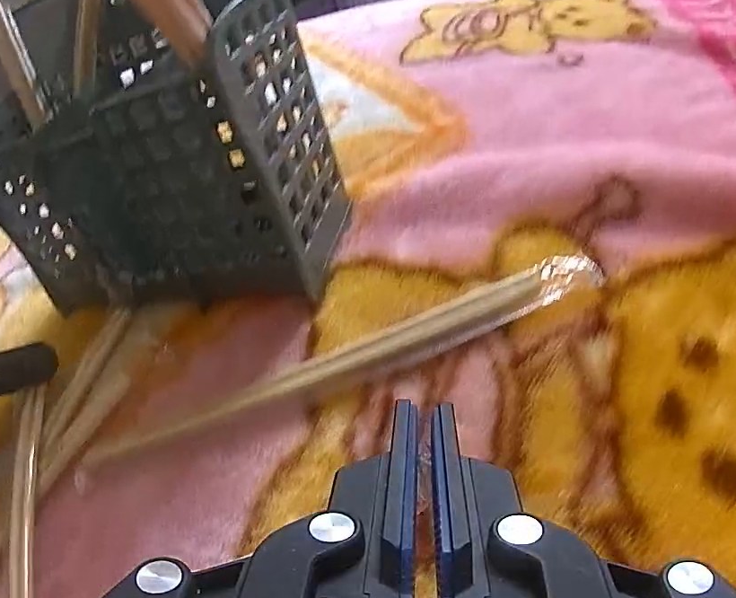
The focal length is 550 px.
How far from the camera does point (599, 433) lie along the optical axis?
15.1 cm

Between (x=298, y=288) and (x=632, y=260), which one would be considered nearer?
(x=632, y=260)

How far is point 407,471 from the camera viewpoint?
0.095m

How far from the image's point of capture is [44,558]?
0.173m

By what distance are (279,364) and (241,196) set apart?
65mm

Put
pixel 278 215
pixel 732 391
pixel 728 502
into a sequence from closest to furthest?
pixel 728 502, pixel 732 391, pixel 278 215

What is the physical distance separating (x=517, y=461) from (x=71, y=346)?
23.2 cm

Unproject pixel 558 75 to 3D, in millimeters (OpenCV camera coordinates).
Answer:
(119, -142, 316)

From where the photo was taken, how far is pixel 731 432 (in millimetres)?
134

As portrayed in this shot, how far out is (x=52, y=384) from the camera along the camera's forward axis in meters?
0.245

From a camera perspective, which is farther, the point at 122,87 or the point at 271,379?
the point at 122,87

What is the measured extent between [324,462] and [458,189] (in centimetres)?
14.2

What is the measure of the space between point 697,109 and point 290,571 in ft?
0.975

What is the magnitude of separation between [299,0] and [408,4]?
1.022m

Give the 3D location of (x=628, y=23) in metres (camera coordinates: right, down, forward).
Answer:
(0.198, -0.215, 0.355)

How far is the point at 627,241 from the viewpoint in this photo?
7.82 inches

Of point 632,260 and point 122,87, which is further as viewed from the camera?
point 122,87

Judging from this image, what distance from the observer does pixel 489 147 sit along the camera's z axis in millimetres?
273

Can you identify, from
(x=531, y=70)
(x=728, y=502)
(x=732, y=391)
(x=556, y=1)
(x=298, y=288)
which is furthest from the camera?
(x=556, y=1)

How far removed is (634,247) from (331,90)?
0.272 m

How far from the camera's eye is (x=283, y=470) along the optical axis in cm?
17.6

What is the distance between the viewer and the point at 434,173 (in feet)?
0.872

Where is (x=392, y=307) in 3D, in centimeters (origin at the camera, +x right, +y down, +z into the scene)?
(0.9, 0.3, 21.3)
